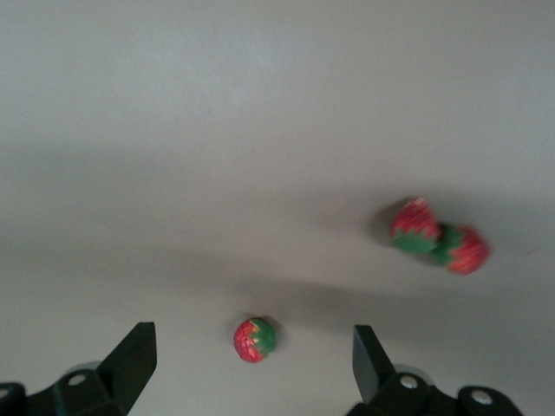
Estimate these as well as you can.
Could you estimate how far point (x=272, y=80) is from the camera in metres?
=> 0.224 meters
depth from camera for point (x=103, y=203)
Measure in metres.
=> 0.264 meters
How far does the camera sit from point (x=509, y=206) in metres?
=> 0.221 meters
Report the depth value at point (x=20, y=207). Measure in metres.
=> 0.276 meters
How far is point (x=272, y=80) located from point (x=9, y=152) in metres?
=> 0.220 meters
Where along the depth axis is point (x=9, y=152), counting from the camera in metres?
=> 0.266 meters
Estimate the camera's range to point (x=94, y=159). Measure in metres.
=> 0.256 meters
